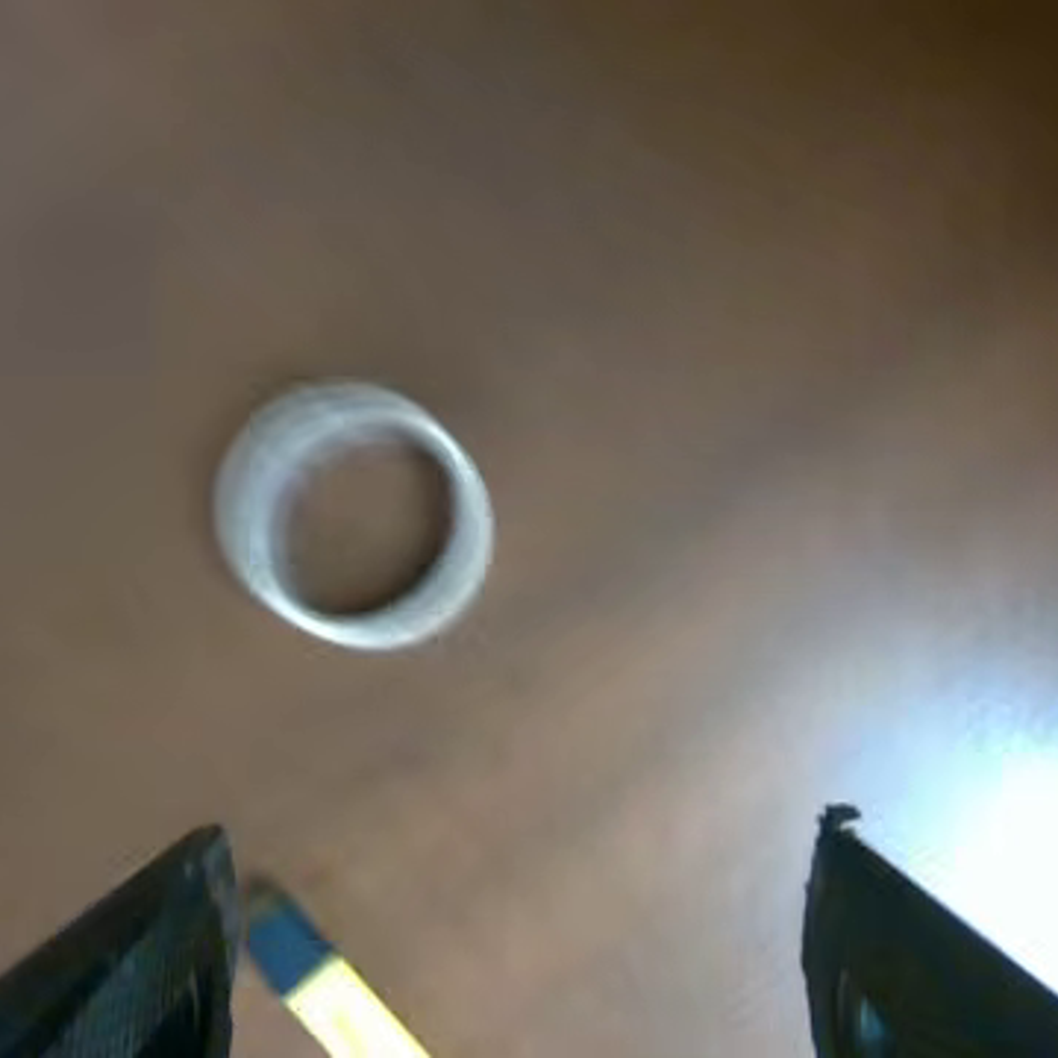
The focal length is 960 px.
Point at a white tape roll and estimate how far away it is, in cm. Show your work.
Pixel: (327, 415)
Endpoints: (244, 433), (470, 602)
Span in the image = sqrt((470 - 244)**2 + (602 - 433)**2) = 282 px
Real span ~ 11.2 cm
Distance = focal length * real span / span in the image = 960 * 11.2 / 282 = 38.1 cm
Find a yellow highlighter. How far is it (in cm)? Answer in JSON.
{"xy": [318, 985], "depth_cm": 35.7}
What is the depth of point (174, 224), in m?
0.38
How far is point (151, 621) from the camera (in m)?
0.37
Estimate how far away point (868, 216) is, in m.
0.40
